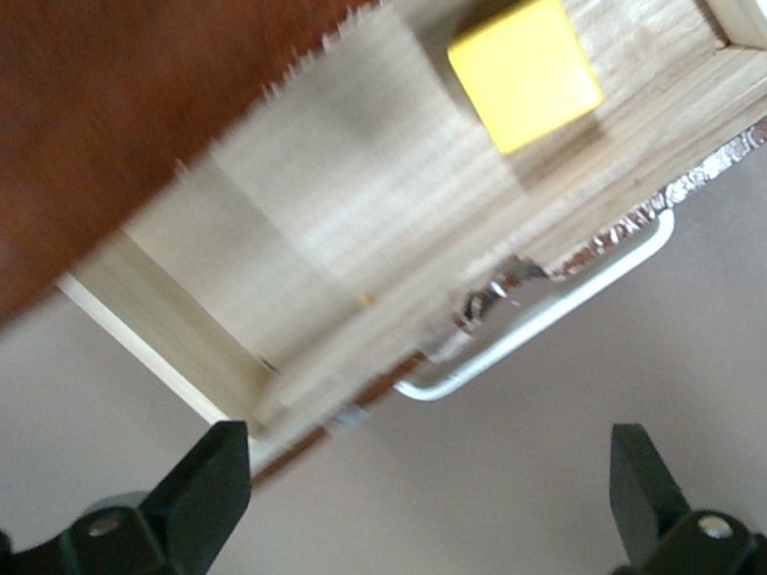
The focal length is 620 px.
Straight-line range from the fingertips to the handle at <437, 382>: 17 cm.
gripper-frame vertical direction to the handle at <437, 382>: Down.
